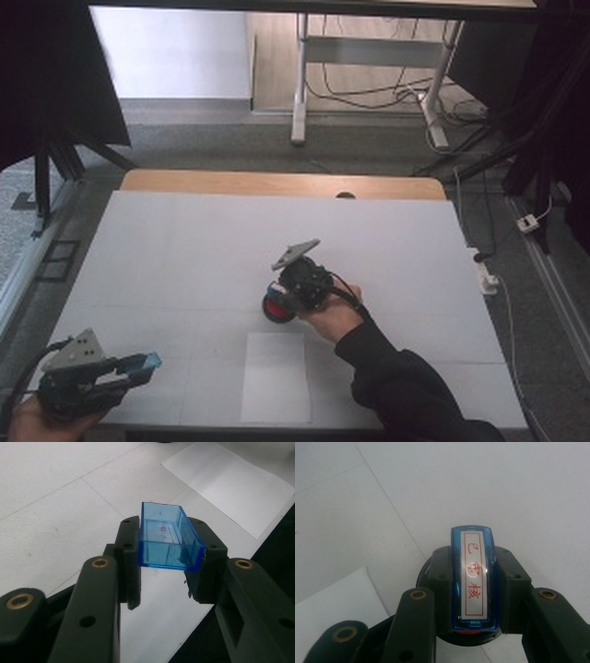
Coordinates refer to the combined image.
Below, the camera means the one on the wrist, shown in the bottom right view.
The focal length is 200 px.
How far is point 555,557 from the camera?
0.154 meters

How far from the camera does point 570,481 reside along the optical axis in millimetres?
179

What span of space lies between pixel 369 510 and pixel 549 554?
152 millimetres

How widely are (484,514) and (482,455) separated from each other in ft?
0.214

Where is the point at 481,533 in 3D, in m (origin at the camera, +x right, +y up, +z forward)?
(0.018, 0.009, 0.091)

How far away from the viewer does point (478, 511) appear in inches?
6.69

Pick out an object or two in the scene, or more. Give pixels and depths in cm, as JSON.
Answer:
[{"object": "blue stamp", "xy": [472, 577], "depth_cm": 8.4}]

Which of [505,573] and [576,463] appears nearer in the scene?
[505,573]

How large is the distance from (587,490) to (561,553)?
2.80 inches

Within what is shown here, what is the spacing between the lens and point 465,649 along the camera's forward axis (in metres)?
0.133

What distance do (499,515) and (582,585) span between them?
0.084m

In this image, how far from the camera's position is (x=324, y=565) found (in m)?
0.157

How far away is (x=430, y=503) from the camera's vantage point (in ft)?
0.570

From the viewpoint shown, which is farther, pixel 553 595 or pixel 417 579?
pixel 417 579

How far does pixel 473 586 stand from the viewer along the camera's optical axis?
0.272 ft

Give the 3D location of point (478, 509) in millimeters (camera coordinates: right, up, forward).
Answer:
(31, 37, 171)

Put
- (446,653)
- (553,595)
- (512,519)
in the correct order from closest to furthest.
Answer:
(553,595)
(446,653)
(512,519)

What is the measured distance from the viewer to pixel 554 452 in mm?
191
